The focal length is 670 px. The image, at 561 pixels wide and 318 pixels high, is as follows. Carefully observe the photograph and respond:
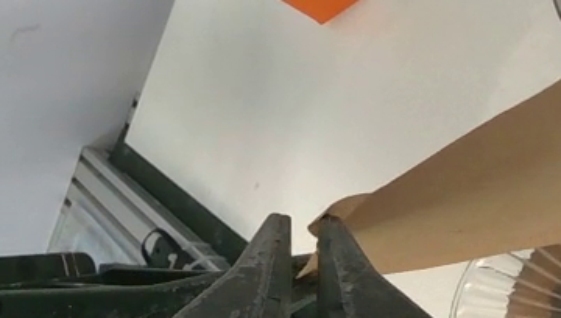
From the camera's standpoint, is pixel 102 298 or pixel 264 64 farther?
pixel 264 64

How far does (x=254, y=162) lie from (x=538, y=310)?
0.382 meters

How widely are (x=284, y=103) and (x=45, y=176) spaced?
371 millimetres

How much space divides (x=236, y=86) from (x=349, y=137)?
16.1 cm

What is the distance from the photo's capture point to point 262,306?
0.091 m

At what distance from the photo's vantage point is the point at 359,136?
545 mm

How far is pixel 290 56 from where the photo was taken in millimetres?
614

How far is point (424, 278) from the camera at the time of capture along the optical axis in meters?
0.480

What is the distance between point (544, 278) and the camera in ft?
0.898

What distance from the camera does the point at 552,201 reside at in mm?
168

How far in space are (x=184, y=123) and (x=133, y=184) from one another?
109mm

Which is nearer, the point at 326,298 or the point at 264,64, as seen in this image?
the point at 326,298

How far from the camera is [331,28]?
0.583m

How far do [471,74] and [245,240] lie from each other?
0.261 meters

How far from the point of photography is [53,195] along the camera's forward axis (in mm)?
850

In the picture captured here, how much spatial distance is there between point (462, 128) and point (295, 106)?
6.74 inches

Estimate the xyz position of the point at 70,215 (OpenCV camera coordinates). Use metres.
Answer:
(-0.261, 0.071, 0.852)

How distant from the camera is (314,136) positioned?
0.579m

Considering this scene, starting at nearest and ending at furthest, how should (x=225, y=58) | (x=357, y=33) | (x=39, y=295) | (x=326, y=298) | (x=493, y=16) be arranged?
(x=326, y=298) → (x=39, y=295) → (x=493, y=16) → (x=357, y=33) → (x=225, y=58)

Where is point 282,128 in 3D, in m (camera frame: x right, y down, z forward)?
(0.003, -0.028, 0.607)

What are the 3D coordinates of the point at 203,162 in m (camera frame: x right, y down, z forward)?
(-0.077, 0.004, 0.682)

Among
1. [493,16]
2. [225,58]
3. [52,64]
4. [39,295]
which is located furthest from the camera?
[52,64]

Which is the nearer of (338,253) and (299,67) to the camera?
(338,253)
